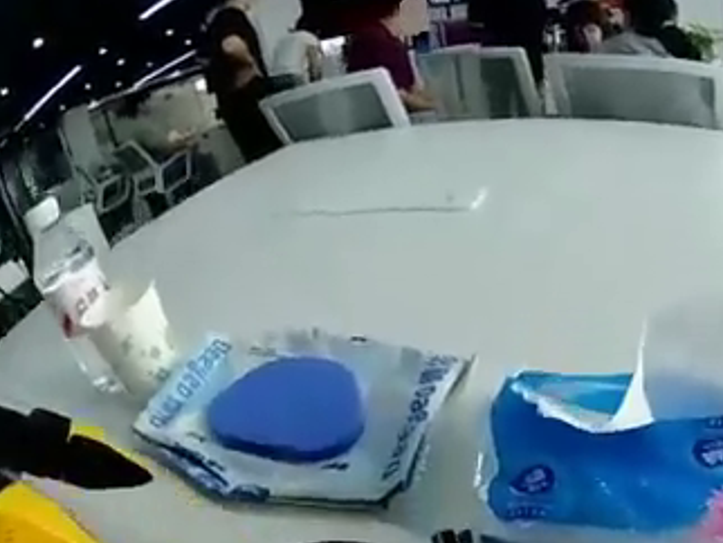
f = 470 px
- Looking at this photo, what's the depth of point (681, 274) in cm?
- Around 34.5 centimetres.
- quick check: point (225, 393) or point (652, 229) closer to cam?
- Point (225, 393).
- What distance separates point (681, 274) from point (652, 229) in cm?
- Around 9.8 centimetres.
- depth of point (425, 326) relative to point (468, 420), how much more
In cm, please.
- Around 9.9 centimetres.
